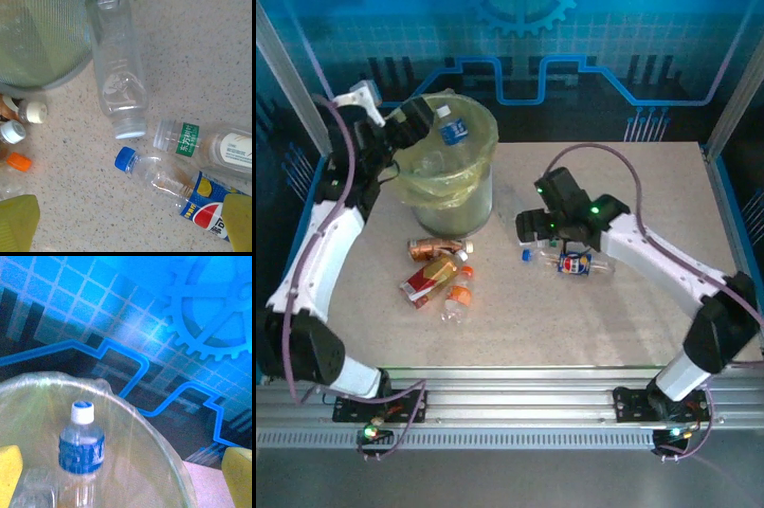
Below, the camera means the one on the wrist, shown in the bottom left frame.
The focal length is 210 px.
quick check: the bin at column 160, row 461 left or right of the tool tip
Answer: Right.
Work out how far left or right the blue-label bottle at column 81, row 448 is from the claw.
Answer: 0.051 meters to the left.
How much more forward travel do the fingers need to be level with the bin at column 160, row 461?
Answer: ~0.128 meters.
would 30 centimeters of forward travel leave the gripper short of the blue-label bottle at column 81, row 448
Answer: Nope.
